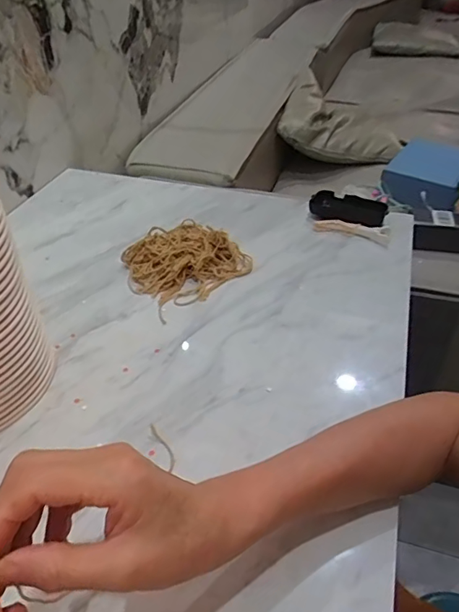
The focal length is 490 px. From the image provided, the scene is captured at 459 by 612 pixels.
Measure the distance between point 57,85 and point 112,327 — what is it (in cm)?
49.8

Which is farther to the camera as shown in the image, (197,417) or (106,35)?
(106,35)

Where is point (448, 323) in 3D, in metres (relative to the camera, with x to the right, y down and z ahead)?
(0.328, 0.025, 0.732)

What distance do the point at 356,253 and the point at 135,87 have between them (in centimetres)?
69.4

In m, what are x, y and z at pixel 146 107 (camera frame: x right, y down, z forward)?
(-0.193, -0.466, 1.144)

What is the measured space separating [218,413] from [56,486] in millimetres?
235

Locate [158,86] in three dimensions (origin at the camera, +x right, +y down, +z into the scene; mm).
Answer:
(-171, -525, 1169)

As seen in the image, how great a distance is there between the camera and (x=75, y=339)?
54.7 centimetres

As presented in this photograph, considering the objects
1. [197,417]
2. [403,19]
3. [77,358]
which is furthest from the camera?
[403,19]

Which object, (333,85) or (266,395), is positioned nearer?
(266,395)

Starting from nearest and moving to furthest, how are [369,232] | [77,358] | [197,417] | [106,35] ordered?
1. [197,417]
2. [77,358]
3. [369,232]
4. [106,35]

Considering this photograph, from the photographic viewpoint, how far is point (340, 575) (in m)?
0.355

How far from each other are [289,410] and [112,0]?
85.8 centimetres

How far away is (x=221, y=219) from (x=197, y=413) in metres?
0.352

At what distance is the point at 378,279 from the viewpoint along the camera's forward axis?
1.992ft

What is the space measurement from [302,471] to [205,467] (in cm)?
12.6

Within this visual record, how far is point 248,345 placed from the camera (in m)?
0.538

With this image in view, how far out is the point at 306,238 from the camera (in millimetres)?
687

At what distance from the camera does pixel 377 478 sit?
14.15 inches

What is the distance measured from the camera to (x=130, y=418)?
0.462m

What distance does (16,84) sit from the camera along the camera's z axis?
0.728 metres

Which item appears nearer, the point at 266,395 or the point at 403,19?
the point at 266,395

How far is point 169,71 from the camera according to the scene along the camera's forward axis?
3.976 feet
